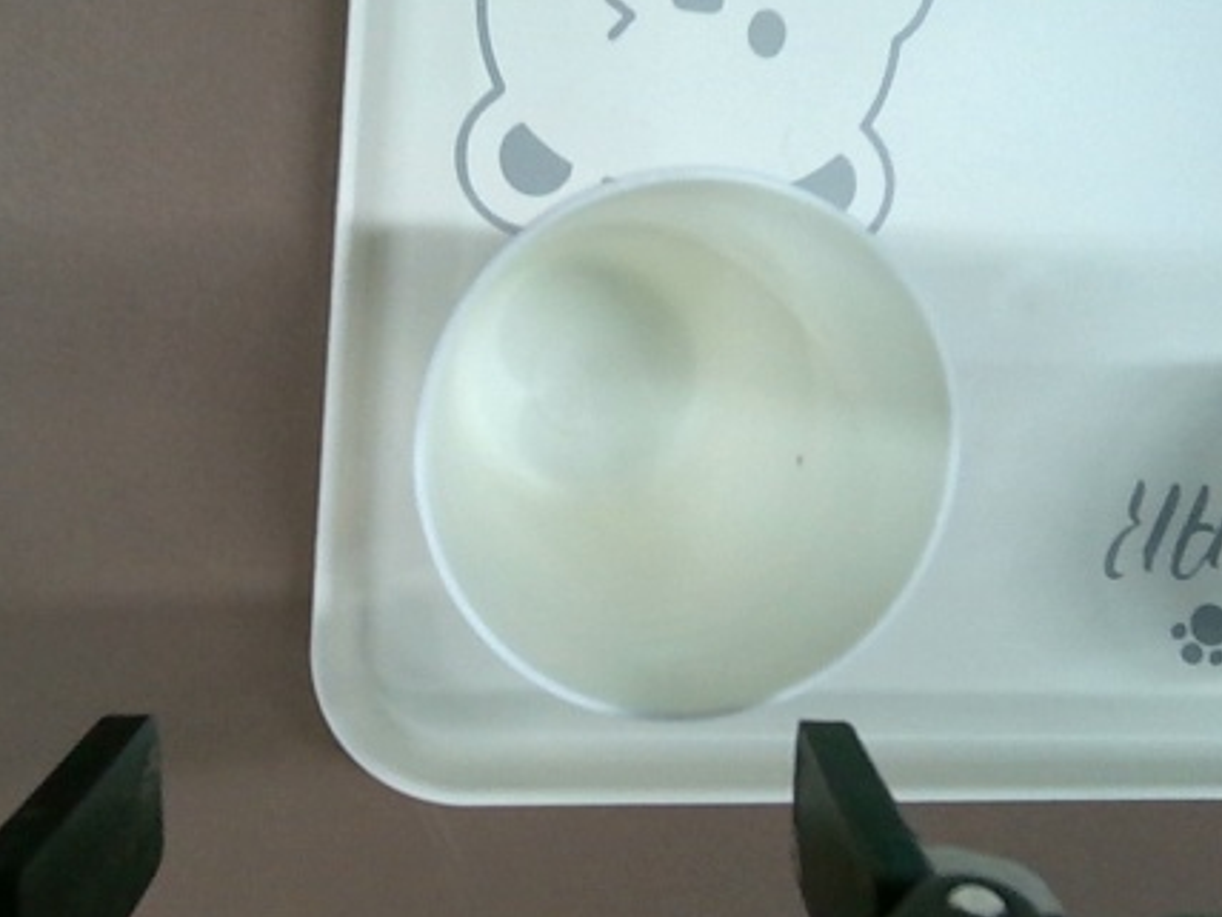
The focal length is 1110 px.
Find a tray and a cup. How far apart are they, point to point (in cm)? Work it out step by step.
Tray: at (1097, 29), depth ~ 24.0 cm
Cup: at (686, 435), depth ~ 23.5 cm
Gap in the image plane ~ 12.7 cm
Depth gap = 24.0 - 23.5 = 0.5 cm
Straight-line distance = sqrt(gap in the image plane**2 + depth gap**2) = sqrt(12.7**2 + 0.5**2) = 12.7 cm
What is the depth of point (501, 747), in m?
0.23
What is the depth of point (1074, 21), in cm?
23.9
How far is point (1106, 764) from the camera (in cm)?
25.8
